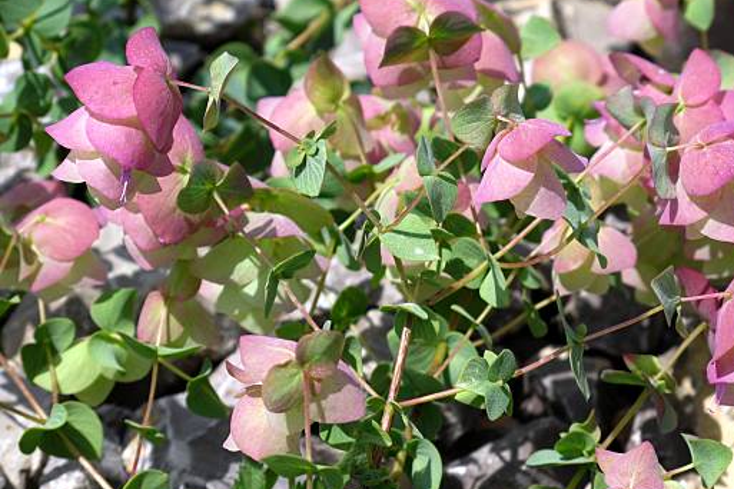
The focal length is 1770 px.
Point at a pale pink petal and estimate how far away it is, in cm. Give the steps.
Pixel: (156, 107)
Opposite edges: (148, 69), (166, 150)
Size in pixels = √((166 − 148)² + (150 − 69)²) = 83 px
Real size ≈ 1.4 cm
Distance = focal length × real size ÷ size in pixels = 1770 × 1.4 ÷ 83 = 29.9 cm
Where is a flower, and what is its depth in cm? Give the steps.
Pixel: (120, 122)
Opposite edges: (95, 196), (152, 29)
Size in pixels = √((152 − 95)² + (196 − 29)²) = 176 px
Real size ≈ 3.1 cm
Distance = focal length × real size ÷ size in pixels = 1770 × 3.1 ÷ 176 = 31.2 cm
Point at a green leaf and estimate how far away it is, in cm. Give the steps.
Pixel: (292, 209)
Opposite edges: (253, 192), (331, 225)
Size in pixels = √((331 − 253)² + (225 − 192)²) = 85 px
Real size ≈ 1.6 cm
Distance = focal length × real size ÷ size in pixels = 1770 × 1.6 ÷ 85 = 33.3 cm
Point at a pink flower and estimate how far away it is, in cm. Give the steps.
Pixel: (718, 156)
Opposite edges: (703, 50), (724, 240)
Size in pixels = √((724 − 703)² + (240 − 50)²) = 191 px
Real size ≈ 3.5 cm
Distance = focal length × real size ÷ size in pixels = 1770 × 3.5 ÷ 191 = 32.4 cm
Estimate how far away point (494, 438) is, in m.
0.387
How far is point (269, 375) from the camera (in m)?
0.299
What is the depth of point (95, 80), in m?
0.305
